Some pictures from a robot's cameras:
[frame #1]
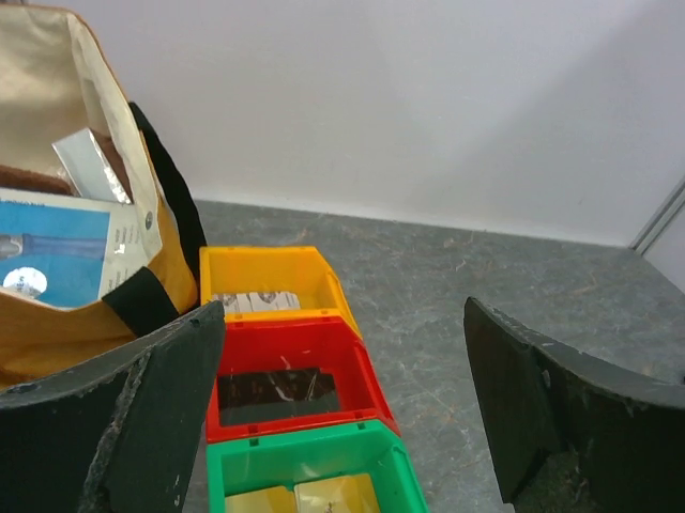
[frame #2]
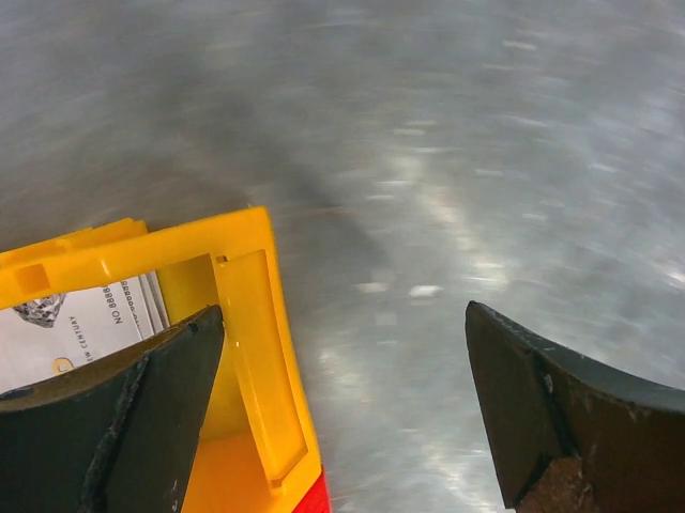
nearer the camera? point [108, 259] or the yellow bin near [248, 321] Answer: point [108, 259]
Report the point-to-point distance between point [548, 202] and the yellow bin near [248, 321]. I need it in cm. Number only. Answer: 15.1
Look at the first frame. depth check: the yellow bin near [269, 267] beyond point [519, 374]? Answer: yes
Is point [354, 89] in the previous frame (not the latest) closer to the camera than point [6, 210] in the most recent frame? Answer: no
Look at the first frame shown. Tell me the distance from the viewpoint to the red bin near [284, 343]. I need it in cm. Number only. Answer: 43.7
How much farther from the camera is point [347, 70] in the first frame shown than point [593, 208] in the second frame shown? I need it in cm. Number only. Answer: 43.2
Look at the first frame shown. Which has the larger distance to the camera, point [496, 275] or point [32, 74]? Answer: point [496, 275]
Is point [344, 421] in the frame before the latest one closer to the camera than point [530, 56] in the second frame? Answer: no
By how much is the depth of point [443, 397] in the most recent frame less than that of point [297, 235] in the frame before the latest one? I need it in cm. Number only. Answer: 45.8
